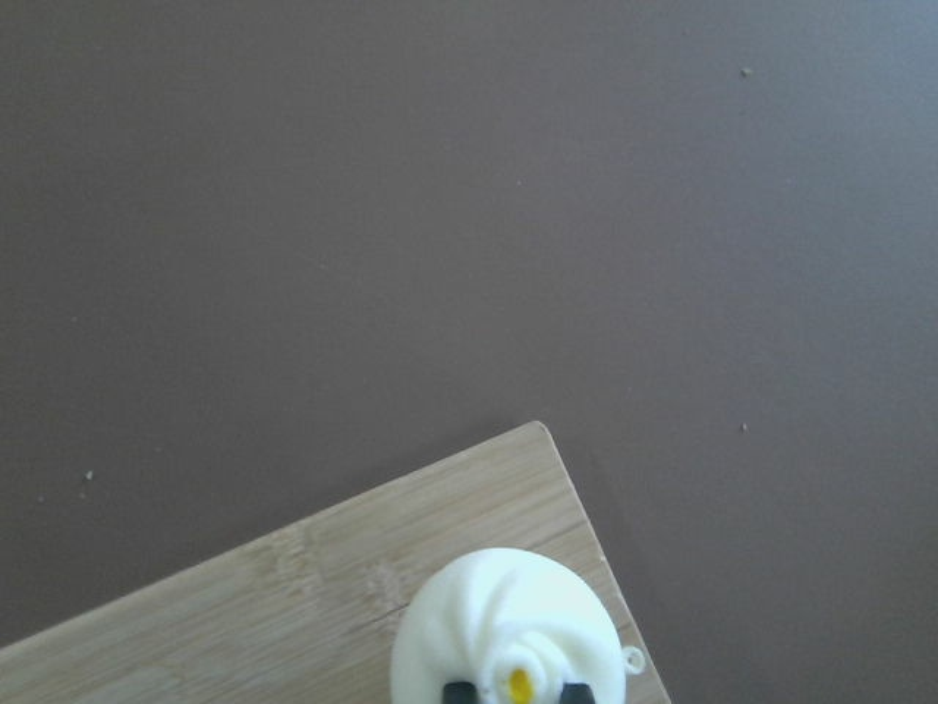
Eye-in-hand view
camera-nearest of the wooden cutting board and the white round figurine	the white round figurine
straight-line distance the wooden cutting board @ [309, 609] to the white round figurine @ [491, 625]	6.5 centimeters
